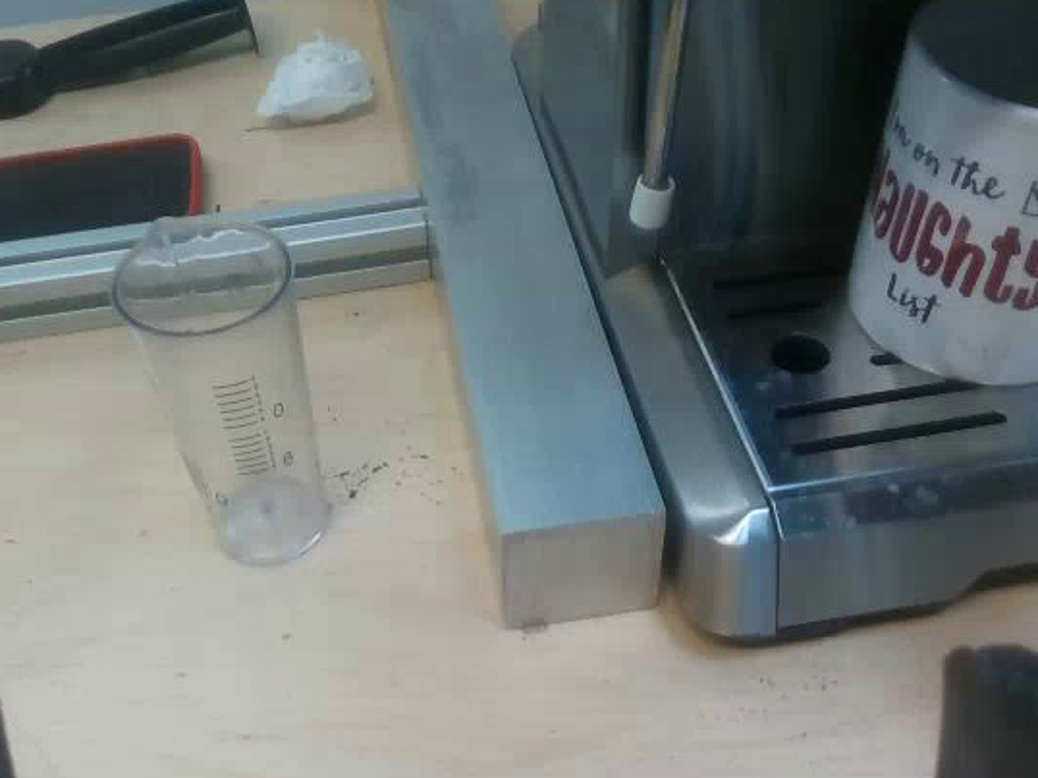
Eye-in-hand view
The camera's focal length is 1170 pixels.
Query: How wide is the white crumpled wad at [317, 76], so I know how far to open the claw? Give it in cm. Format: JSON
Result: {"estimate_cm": 5.2}
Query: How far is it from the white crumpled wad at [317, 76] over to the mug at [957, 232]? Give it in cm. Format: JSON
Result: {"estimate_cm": 34.6}
